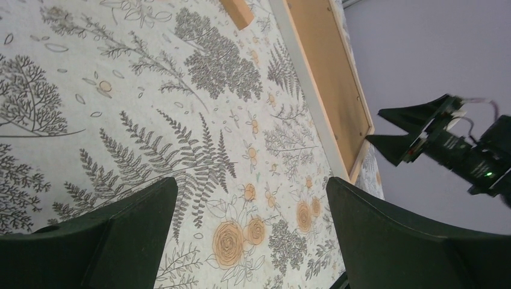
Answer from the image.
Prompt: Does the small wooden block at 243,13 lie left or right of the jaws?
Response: Left.

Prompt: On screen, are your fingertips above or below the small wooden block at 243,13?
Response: Below.

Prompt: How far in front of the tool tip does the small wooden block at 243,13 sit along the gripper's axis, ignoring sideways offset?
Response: 9.2 in.

